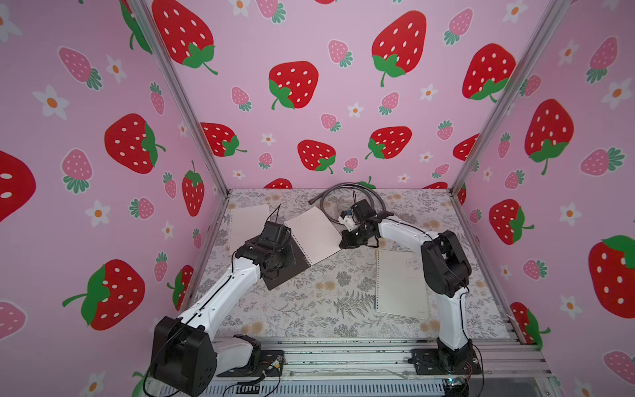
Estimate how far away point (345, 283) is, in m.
0.926
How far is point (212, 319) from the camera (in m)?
0.436
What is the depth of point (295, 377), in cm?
73.2
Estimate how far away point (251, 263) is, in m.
0.552
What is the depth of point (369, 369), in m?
0.744
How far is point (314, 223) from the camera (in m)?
1.120
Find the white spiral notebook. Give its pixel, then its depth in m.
(394, 287), 1.008 m
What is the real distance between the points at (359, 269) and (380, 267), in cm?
8.6
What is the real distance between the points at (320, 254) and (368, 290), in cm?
23.3
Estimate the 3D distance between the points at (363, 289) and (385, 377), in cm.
27.9
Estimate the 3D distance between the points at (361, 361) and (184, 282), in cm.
71.0
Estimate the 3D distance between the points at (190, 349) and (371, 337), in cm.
59.1
